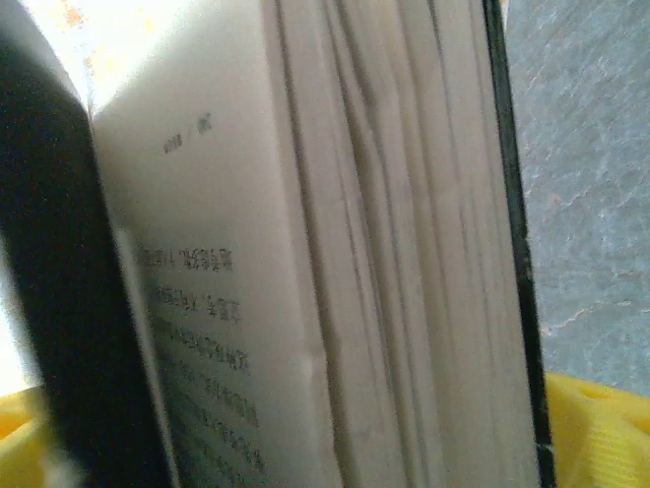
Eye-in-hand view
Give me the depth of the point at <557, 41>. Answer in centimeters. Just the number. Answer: 46.8
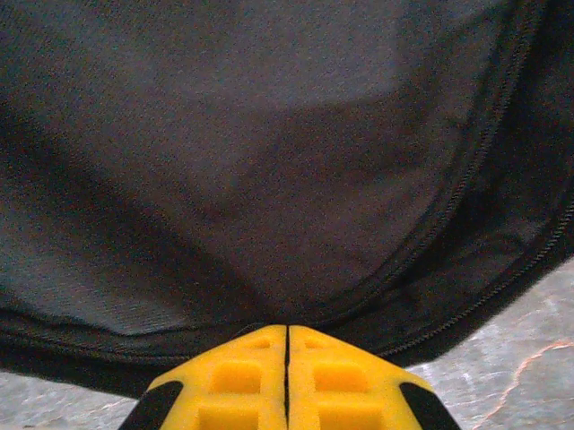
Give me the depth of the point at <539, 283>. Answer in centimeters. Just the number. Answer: 20.6
